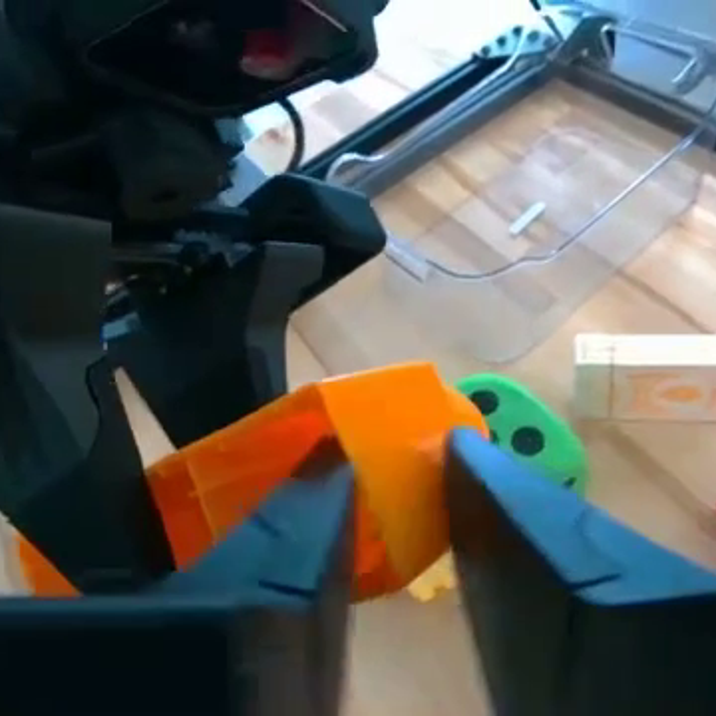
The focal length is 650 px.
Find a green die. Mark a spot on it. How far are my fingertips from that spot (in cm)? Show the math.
Where the fingertips would meet: at (414, 464), depth ~ 10.9 cm
Green die: at (534, 434), depth ~ 33.1 cm
Forward = object depth - fingertip depth = 33.1 - 10.9 = 22.2 cm
Right of the fingertips ~ 8.3 cm
Down from the fingertips ~ 2.3 cm
Distance = sqrt(forward**2 + right**2 + down**2) = sqrt(22.2**2 + 8.3**2 + 2.3**2) = 23.8 cm
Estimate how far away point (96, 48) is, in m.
0.119
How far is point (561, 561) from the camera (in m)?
0.063
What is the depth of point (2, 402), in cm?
11.2
